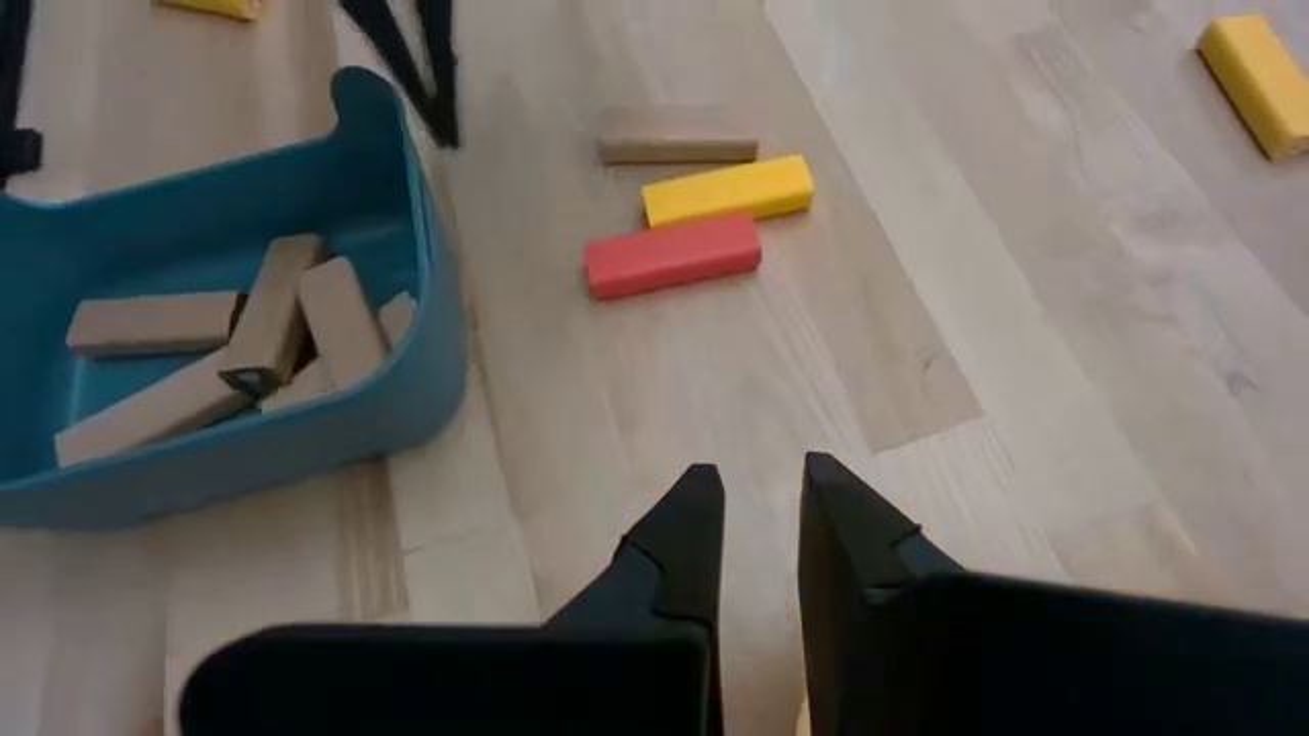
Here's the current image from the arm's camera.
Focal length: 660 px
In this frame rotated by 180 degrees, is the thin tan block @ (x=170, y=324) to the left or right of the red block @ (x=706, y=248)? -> right
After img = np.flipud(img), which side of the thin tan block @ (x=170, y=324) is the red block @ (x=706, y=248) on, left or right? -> right
